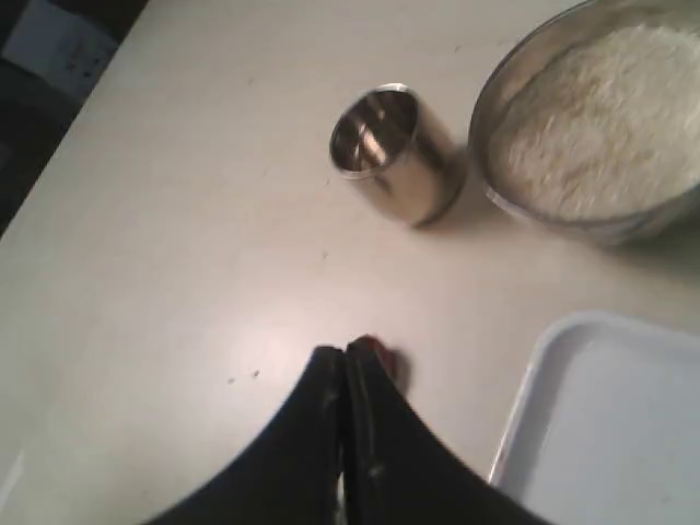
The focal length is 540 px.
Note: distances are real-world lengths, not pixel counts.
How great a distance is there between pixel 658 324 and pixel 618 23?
0.539ft

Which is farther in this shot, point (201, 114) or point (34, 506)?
point (201, 114)

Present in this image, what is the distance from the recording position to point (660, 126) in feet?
0.947

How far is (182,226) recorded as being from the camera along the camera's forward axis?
22.94 inches

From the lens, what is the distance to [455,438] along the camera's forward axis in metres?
0.314

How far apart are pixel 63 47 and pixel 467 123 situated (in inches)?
60.95

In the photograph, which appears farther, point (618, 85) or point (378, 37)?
point (378, 37)

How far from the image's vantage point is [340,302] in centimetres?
40.9

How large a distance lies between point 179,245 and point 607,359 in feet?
1.399

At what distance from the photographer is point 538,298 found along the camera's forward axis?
32.3cm

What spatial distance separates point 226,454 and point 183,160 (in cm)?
36.9

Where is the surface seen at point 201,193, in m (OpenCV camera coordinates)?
(-0.161, -0.051, 0.591)

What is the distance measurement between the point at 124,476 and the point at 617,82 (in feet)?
1.544

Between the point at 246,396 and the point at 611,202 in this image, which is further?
the point at 246,396

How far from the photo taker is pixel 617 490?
0.259 metres

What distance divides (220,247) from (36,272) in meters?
0.367

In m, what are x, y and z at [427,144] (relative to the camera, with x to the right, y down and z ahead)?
(0.047, -0.057, 0.325)

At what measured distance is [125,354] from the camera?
536 millimetres

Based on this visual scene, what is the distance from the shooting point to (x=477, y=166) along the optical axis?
0.309 meters

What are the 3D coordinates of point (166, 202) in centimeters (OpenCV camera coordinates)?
(-21.1, -4.2, 62.5)

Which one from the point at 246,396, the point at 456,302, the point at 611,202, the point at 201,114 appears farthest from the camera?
the point at 201,114

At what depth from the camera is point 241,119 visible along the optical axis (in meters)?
0.613

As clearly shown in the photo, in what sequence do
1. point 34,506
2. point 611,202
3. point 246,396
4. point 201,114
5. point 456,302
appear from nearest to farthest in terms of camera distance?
point 611,202 < point 456,302 < point 246,396 < point 34,506 < point 201,114
